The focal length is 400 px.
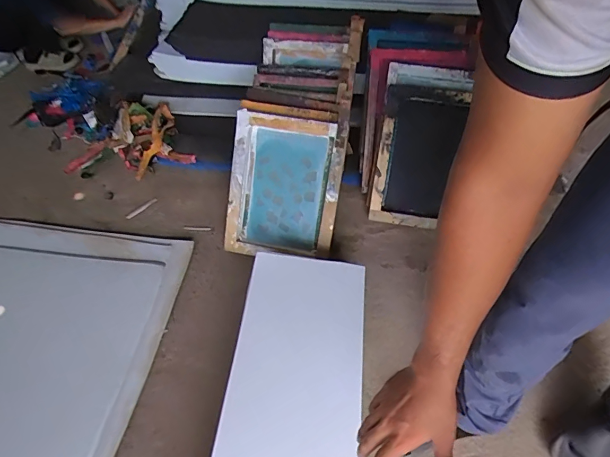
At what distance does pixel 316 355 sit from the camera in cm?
89.3

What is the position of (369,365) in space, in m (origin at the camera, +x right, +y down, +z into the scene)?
(0.160, 0.338, 0.999)

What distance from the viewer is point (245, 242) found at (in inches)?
46.39

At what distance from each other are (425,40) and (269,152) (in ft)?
1.974

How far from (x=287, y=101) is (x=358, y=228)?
45.0 cm

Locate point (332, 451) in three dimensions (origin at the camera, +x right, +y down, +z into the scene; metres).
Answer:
(0.057, 0.465, 0.839)

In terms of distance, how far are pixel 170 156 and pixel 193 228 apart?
0.991 ft

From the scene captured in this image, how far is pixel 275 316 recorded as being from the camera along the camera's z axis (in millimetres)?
907

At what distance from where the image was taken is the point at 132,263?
1.160 meters

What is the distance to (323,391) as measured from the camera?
0.874m

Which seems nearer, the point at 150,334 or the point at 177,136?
the point at 150,334

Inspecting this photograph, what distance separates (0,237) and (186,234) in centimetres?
51.3

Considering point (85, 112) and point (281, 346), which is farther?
point (85, 112)

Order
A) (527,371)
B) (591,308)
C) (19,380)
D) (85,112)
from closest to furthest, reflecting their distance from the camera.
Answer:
(591,308) → (527,371) → (19,380) → (85,112)

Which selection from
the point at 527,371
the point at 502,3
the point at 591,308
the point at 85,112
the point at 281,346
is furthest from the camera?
the point at 85,112

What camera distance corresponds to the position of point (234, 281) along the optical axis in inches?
45.00

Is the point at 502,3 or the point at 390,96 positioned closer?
the point at 502,3

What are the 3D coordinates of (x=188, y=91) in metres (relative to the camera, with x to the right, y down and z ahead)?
(-0.438, -0.515, 1.516)

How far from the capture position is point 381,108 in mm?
1235

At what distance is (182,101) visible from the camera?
1534mm

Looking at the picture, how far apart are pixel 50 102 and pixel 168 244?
2.342 ft

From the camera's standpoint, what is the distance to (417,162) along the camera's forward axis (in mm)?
1206

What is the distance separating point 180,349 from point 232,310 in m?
0.166
